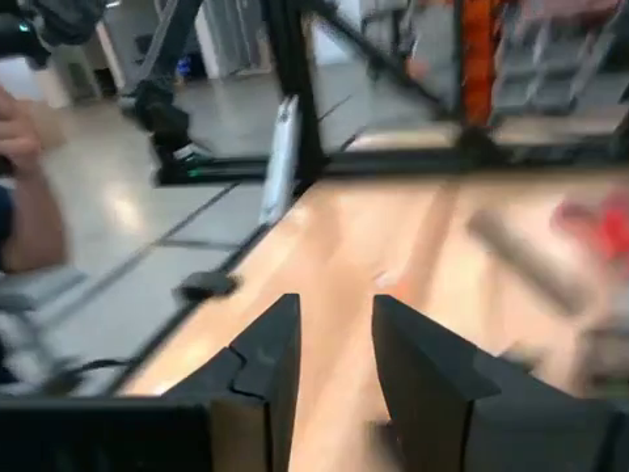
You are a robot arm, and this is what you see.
**Is the spot at pixel [452, 150] nearer the camera than the spot at pixel [554, 172] is?**
No.

**Is the spot at pixel [507, 310] nearer the camera than the spot at pixel [393, 178] is?**
Yes.

**Is the spot at pixel [380, 163] nearer the camera than the spot at pixel [91, 114] is?**
Yes.

**From this vantage point, how far off is the spot at pixel [481, 143]?**
453 mm from the camera.

